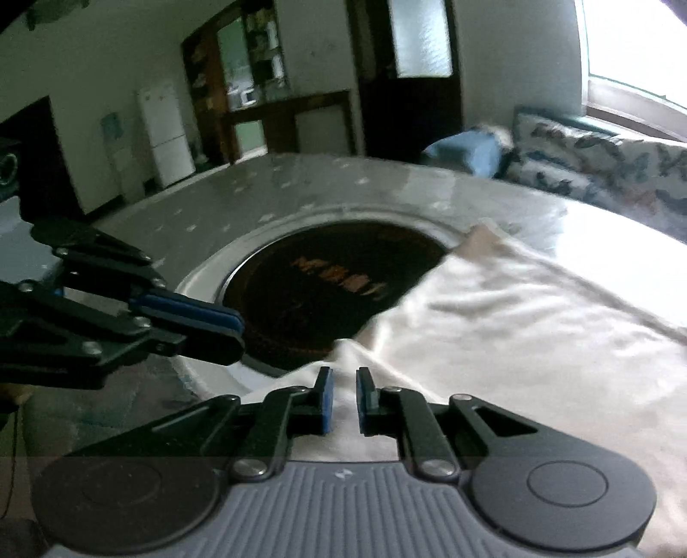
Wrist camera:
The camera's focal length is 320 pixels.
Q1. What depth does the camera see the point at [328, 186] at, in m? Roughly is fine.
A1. 0.51

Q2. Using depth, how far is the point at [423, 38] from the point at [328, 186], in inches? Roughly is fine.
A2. 96

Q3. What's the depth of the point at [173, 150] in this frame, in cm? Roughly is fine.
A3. 341

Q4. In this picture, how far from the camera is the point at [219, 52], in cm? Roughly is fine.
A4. 310

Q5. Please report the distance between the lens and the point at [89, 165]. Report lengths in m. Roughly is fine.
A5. 3.03

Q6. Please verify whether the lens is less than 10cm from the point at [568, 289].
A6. no

